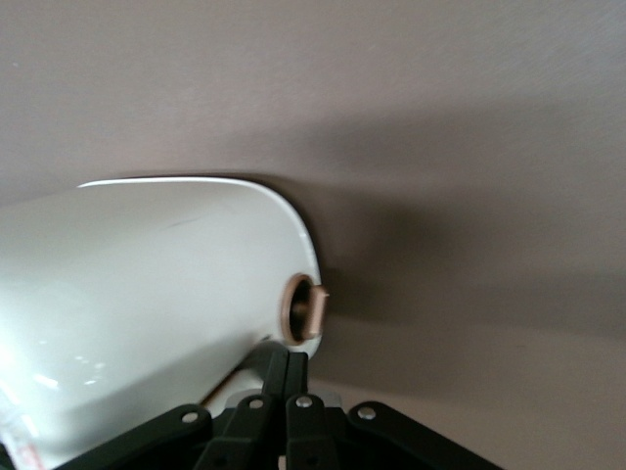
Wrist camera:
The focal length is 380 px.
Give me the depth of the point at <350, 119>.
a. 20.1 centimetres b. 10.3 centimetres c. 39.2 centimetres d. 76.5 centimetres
a

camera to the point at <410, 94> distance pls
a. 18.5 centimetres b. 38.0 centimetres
a

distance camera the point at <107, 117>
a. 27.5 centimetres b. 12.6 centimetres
a

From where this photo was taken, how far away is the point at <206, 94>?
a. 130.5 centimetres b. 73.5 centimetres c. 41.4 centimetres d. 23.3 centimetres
d

